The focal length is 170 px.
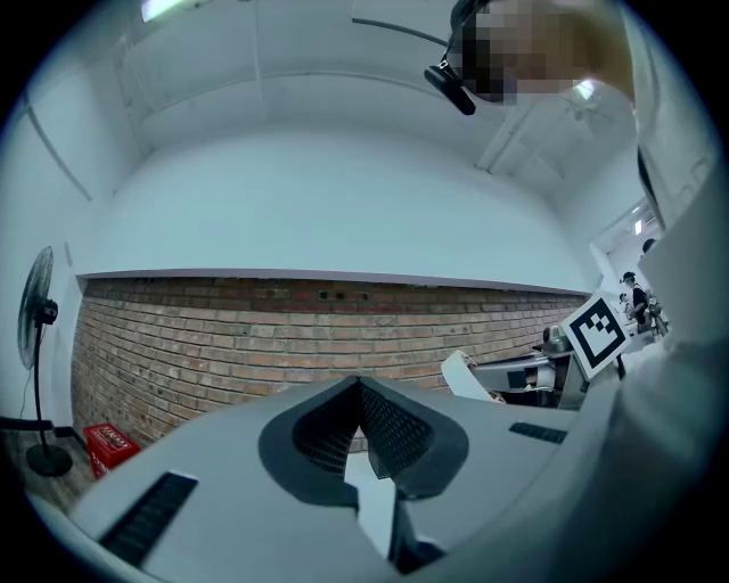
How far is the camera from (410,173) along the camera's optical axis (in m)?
1.119

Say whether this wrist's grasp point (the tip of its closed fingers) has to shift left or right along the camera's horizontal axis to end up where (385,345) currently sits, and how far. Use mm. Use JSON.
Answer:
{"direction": "right", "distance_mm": 90}

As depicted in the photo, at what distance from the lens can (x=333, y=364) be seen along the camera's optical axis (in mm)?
701

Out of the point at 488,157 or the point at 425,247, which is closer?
the point at 425,247

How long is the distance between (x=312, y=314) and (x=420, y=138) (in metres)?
2.134

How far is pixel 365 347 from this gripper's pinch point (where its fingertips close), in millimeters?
675

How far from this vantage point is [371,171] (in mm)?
1042

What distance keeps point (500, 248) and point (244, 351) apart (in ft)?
5.395

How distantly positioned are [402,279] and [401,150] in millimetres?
1281

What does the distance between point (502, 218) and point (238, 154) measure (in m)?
2.257

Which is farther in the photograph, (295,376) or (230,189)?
(230,189)

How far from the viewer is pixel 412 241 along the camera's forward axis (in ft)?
2.797

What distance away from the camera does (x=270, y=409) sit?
6.3 centimetres

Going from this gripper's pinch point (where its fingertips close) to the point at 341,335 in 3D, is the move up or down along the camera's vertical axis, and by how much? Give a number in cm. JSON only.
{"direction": "down", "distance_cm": 14.6}

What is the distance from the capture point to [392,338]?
79.1 cm

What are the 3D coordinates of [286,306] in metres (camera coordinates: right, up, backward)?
(-0.367, -0.074, -0.763)

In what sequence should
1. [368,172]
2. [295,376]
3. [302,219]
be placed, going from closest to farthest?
[295,376] → [302,219] → [368,172]

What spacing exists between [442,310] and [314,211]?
86.7 cm

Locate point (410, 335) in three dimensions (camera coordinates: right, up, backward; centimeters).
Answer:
(22.7, -21.8, -81.4)

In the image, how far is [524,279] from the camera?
0.956 metres

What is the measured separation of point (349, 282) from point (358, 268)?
5.76 inches

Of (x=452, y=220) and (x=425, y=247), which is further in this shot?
(x=452, y=220)

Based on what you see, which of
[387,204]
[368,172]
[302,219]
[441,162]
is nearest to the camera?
[302,219]

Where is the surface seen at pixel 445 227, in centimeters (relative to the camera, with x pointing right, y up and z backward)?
(49.6, 39.3, -95.4)

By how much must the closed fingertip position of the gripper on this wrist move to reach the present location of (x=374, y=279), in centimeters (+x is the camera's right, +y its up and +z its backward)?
(3.7, 10.8, -68.4)

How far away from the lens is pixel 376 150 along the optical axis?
1179 millimetres

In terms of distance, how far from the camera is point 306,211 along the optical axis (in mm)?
814
